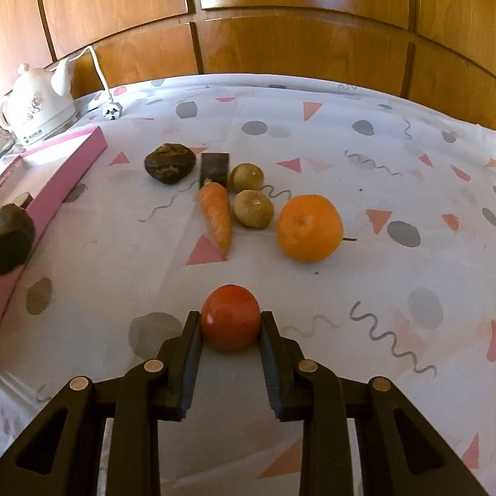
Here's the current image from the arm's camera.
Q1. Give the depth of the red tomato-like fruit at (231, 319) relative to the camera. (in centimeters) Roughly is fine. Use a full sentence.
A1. Seen from the camera, the red tomato-like fruit at (231, 319) lies at a depth of 10 centimeters.

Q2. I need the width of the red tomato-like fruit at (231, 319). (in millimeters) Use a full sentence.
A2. The span of the red tomato-like fruit at (231, 319) from edge to edge is 27 millimeters.

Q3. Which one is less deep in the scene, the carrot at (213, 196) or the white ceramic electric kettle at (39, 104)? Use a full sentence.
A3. Of the white ceramic electric kettle at (39, 104) and the carrot at (213, 196), the one nearer the lens is the carrot.

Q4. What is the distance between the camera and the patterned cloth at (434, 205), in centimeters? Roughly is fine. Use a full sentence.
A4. The patterned cloth at (434, 205) has a depth from the camera of 17 centimeters.

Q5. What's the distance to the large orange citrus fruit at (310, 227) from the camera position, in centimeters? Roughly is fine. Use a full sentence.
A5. From where the picture was taken, the large orange citrus fruit at (310, 227) is about 13 centimeters away.

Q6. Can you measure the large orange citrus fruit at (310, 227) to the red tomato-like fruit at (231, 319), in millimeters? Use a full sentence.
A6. A string stretched from the large orange citrus fruit at (310, 227) to the red tomato-like fruit at (231, 319) would measure 67 millimeters.

